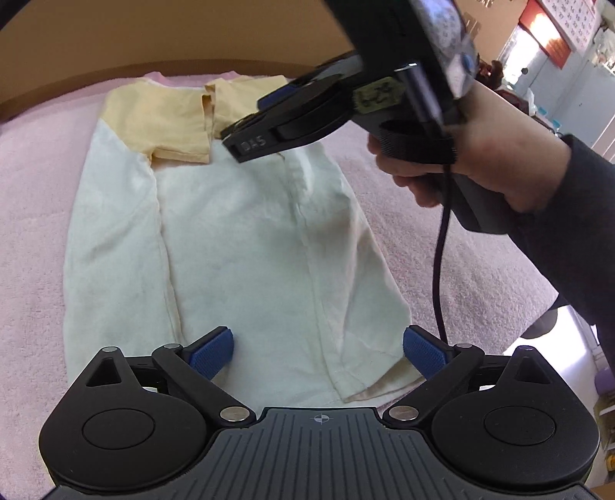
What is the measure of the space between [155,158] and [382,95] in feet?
0.633

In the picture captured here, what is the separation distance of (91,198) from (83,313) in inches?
3.79

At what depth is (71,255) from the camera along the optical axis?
144 mm

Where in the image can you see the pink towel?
(34, 184)

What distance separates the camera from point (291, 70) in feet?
1.233

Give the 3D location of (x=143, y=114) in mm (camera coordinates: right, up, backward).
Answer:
(-185, 160, -243)

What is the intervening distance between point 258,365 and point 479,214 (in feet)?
0.530

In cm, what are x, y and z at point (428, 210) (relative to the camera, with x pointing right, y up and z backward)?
(11.7, 5.4, -28.0)

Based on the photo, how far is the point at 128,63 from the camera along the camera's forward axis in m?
0.259

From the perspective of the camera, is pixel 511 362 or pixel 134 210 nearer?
pixel 511 362

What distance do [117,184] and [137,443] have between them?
0.675 ft

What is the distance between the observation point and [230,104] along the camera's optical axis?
0.940ft

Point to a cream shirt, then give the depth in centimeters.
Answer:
(238, 246), 18.7 centimeters

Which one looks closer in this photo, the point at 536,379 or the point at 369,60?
the point at 536,379

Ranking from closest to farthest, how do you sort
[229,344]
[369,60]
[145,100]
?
[369,60] → [229,344] → [145,100]

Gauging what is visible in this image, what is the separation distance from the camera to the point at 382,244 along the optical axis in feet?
0.756

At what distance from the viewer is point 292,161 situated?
0.247 meters

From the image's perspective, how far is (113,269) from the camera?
0.487 feet

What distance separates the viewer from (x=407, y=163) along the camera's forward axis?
156mm
